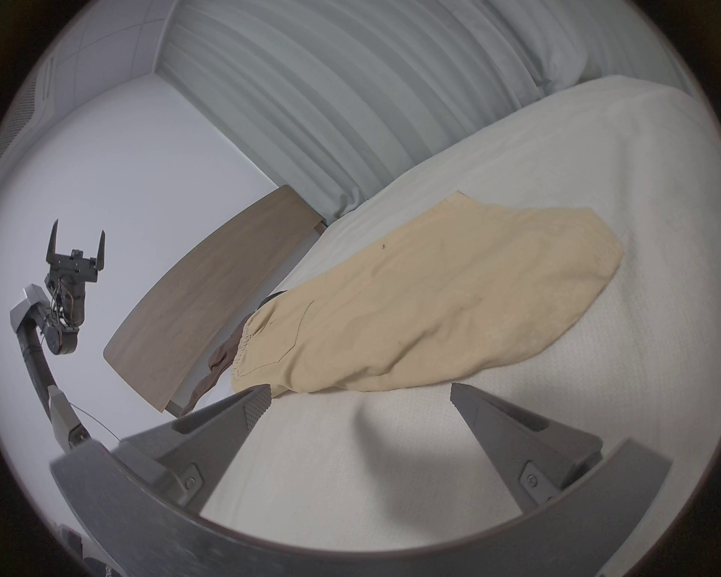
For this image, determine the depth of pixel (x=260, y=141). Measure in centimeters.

104 centimeters

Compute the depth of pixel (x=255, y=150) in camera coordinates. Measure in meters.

1.10 meters

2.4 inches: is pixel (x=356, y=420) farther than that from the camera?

yep

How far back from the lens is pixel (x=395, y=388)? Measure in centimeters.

12 centimeters

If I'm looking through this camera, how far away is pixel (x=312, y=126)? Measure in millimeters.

926 millimeters

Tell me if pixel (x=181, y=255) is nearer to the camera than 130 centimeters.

yep

